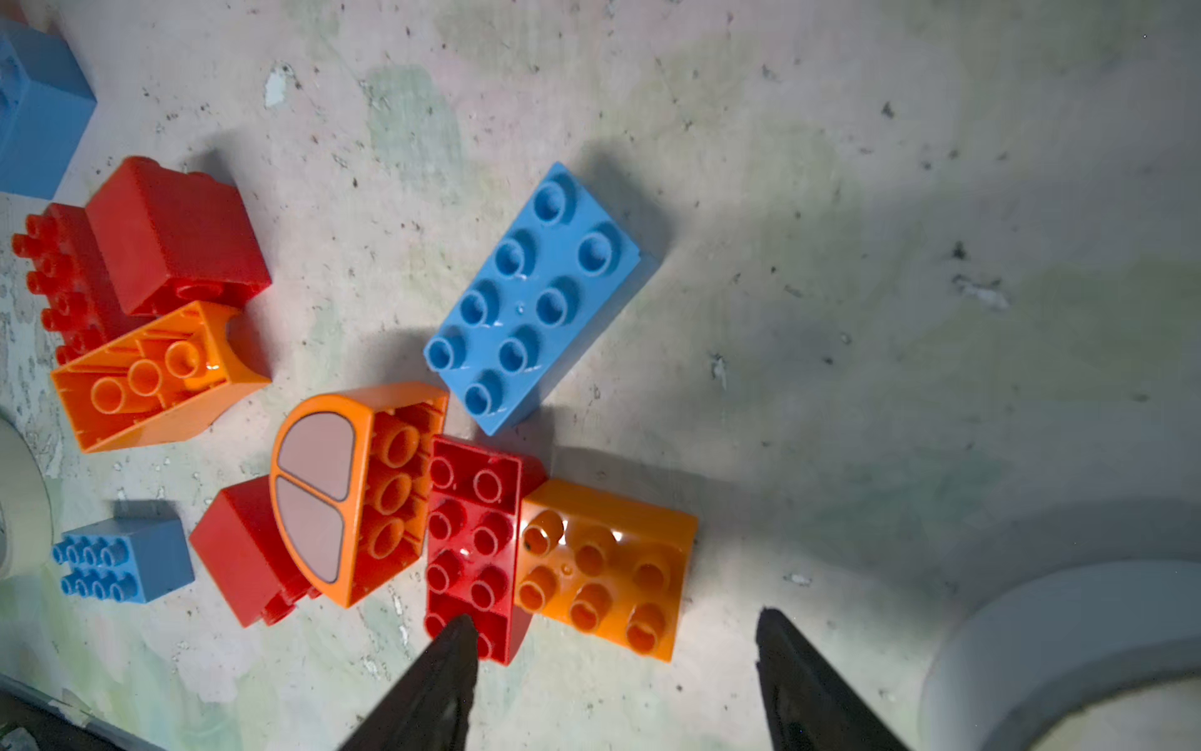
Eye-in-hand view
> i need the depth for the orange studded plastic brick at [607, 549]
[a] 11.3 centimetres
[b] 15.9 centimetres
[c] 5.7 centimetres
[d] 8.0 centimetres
[a] 11.3 centimetres
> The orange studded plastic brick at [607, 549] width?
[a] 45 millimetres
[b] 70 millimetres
[a] 45 millimetres
